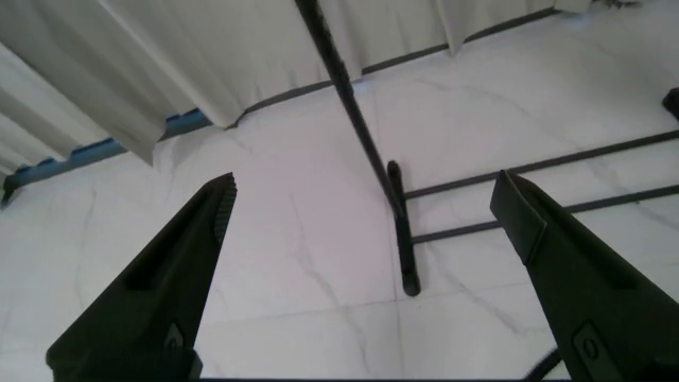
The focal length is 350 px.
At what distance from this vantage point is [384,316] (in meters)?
0.811

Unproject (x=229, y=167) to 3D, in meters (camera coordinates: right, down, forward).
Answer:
(-0.404, -0.099, 1.299)

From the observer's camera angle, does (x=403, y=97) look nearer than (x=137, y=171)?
Yes

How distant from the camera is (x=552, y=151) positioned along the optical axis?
896 mm

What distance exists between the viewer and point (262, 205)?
3.791ft

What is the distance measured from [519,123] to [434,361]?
0.689m

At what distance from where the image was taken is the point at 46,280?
1335 millimetres

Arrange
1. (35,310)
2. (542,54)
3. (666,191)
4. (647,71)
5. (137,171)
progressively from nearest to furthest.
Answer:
(666,191), (647,71), (542,54), (35,310), (137,171)

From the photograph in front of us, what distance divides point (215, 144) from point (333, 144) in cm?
54.9

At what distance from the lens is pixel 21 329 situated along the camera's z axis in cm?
123.5

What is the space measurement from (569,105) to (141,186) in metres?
1.579

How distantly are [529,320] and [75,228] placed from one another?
1.694 metres

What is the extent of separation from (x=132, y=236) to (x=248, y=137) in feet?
1.908

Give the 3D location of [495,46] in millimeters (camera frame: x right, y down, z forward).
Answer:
(550, -509, 1176)

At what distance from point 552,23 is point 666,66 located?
0.361 m

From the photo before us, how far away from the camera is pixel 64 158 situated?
1700mm

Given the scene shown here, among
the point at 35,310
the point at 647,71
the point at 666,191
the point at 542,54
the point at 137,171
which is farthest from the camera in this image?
the point at 137,171

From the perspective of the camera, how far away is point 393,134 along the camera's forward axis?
1125 mm

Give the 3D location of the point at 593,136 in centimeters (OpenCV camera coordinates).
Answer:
(66.4, -14.8, 87.8)

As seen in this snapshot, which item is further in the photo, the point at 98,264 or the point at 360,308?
the point at 98,264

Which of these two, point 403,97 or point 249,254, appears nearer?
point 249,254

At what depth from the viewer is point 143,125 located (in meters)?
1.450

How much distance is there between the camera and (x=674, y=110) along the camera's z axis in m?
0.827
